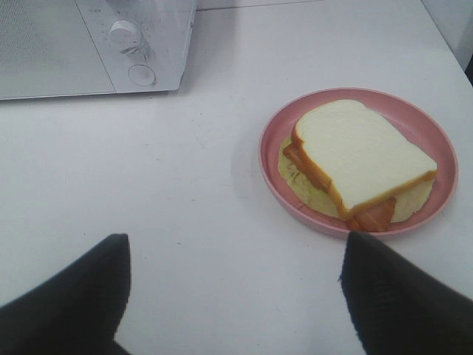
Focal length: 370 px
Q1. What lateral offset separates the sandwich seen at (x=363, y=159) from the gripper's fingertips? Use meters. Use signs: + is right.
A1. +0.133

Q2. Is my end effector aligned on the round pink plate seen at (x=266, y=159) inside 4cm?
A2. no

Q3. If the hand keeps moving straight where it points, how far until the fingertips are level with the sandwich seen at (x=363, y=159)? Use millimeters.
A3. 248

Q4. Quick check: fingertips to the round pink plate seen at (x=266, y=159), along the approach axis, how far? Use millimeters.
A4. 295

